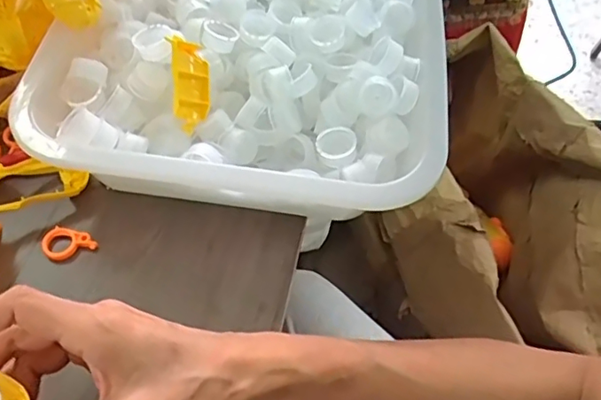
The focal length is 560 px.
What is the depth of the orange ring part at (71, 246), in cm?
41.2
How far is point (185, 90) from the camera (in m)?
0.422
